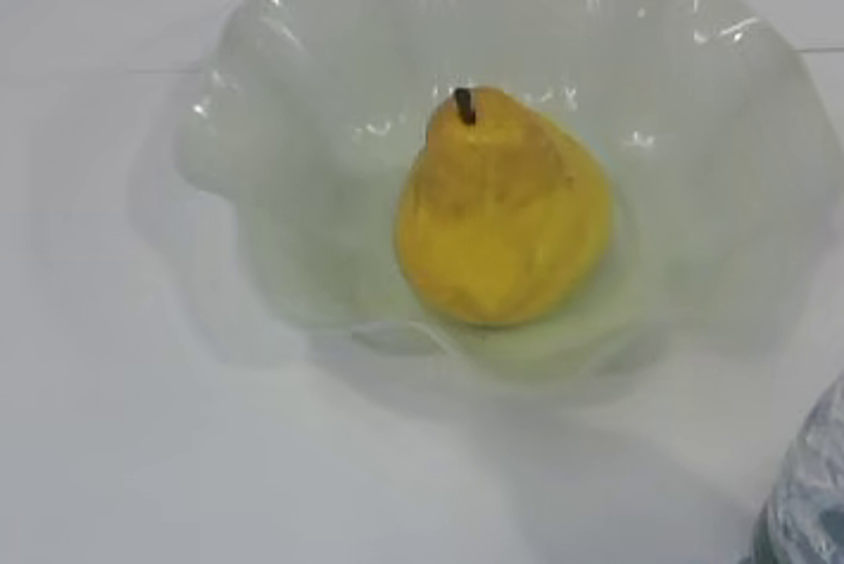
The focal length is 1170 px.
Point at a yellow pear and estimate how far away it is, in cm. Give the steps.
Location: (505, 212)
Edges: (452, 319), (550, 121)
Size in pixels = sqrt((550 - 452)^2 + (319 - 121)^2) = 221 px
Actual size ≈ 7.1 cm
Depth = focal length * actual size / size in pixels = 1170 * 7.1 / 221 = 37.6 cm
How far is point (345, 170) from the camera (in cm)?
43.7
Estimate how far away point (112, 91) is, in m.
0.458
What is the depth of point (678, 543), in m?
0.372
